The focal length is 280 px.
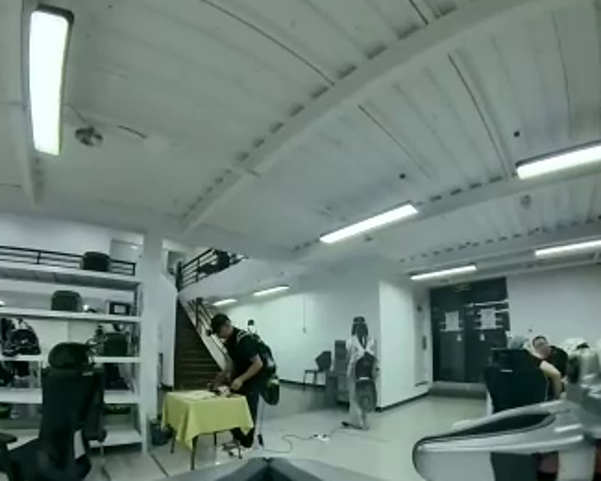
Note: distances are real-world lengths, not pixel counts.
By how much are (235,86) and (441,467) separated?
7.368 feet

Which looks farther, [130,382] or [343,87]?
[130,382]

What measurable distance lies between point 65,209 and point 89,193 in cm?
35.4

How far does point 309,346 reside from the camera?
17.364 feet

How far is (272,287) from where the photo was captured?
5.980 m

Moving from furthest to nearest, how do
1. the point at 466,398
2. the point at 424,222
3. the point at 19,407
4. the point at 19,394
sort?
the point at 466,398 > the point at 424,222 > the point at 19,407 > the point at 19,394

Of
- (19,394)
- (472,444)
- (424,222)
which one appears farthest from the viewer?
(424,222)

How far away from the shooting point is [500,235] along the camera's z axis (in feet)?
14.061

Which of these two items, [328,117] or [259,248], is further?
[259,248]

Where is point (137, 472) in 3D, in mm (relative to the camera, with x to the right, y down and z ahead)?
(-1360, 1853, 1533)

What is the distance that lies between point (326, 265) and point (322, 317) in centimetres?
102.7

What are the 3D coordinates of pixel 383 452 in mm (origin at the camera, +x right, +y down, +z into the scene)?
(955, 2148, 2332)

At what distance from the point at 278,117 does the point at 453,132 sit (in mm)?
1466

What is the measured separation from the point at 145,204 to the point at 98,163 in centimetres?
91.6

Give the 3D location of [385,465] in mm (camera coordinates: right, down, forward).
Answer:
(881, 2039, 2027)

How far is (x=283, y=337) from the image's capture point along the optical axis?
5.683 meters

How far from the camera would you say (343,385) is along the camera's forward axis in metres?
4.570

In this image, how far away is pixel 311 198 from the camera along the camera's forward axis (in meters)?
3.450

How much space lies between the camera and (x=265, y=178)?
3.016 m

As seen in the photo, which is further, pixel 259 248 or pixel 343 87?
pixel 259 248

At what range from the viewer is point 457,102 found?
204.8 cm

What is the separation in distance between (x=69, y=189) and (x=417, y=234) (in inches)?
187.61

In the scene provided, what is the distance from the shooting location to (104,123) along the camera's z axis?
1.999m
